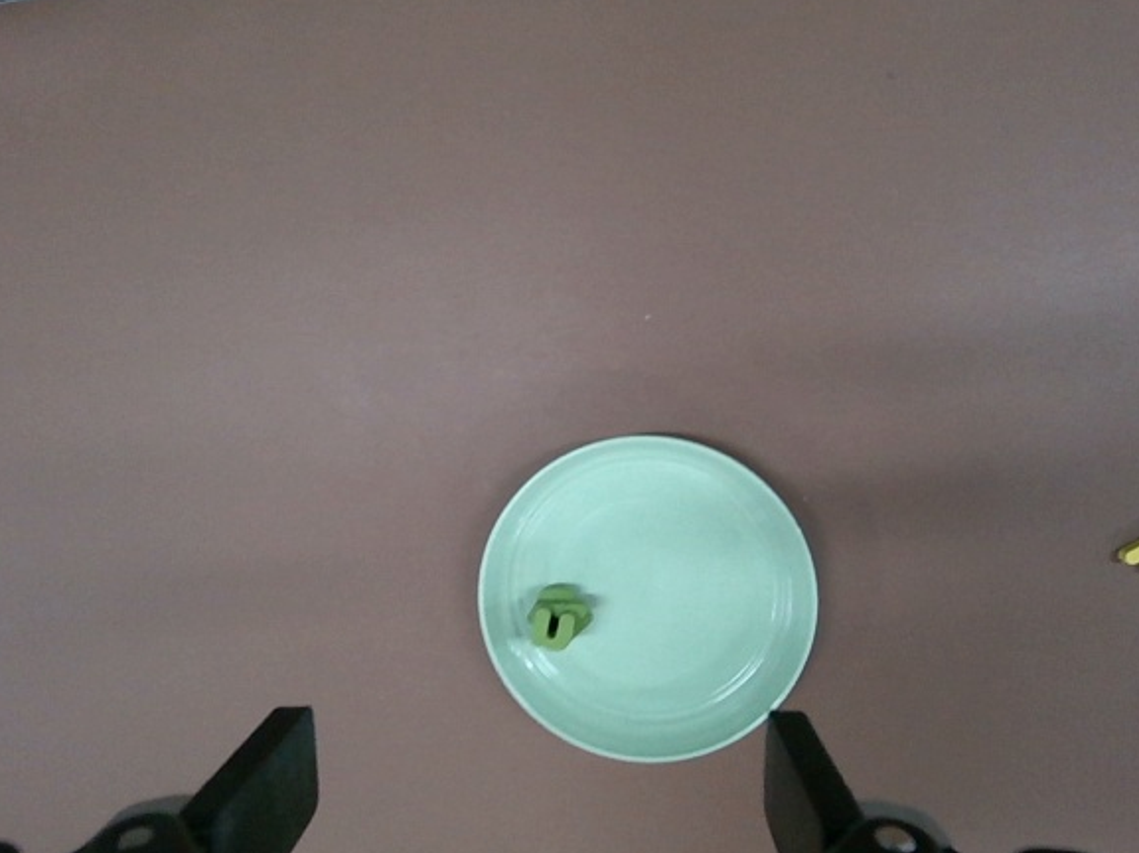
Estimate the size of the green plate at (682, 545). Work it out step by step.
Actual size ≈ 19.8 cm
Opposite edges: (480, 599), (816, 599)
Apparent size = 816 - 480 = 336 px
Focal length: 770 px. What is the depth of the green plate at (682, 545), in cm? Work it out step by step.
Distance = focal length · actual size / apparent size = 770 · 19.8 / 336 = 45.4 cm
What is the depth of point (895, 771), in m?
0.47
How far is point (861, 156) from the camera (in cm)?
43.1
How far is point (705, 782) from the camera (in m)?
0.49
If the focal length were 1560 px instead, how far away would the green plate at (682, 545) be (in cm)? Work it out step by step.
Distance = focal length · actual size / apparent size = 1560 · 19.8 / 336 = 91.9 cm
